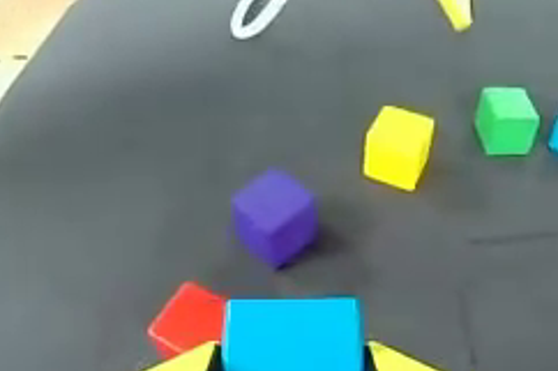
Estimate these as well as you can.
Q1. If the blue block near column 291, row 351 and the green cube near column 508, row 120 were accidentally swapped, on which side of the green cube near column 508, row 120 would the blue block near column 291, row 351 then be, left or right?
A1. right

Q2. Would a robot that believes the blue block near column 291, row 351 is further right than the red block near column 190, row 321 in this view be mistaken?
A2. no

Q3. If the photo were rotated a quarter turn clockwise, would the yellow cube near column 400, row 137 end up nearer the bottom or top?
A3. bottom

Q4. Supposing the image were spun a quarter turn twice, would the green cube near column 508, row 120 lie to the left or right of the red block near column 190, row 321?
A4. left

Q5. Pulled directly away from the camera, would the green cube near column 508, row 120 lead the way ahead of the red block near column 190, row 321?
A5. yes

